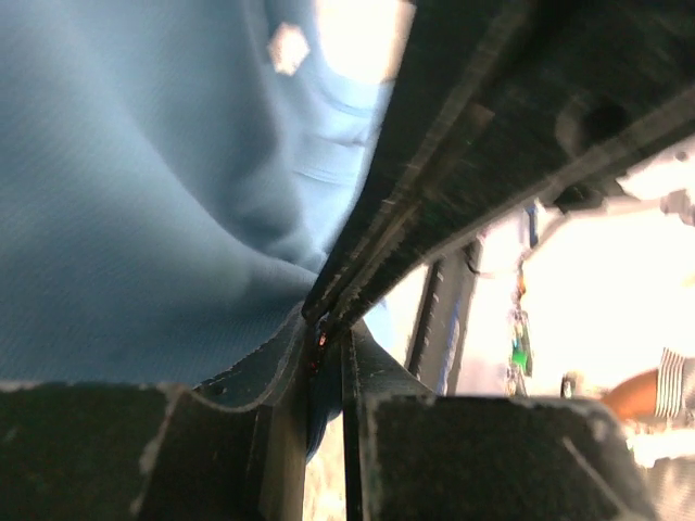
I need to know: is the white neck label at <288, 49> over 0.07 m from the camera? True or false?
True.
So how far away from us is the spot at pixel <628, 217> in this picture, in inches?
That's 43 in.
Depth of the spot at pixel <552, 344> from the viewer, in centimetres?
107 cm.
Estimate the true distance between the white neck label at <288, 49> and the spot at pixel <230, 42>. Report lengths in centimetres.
Best guess: 4 cm.
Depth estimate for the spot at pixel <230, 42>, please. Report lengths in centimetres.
14 cm from the camera.
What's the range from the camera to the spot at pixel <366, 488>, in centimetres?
Estimated at 3 cm.
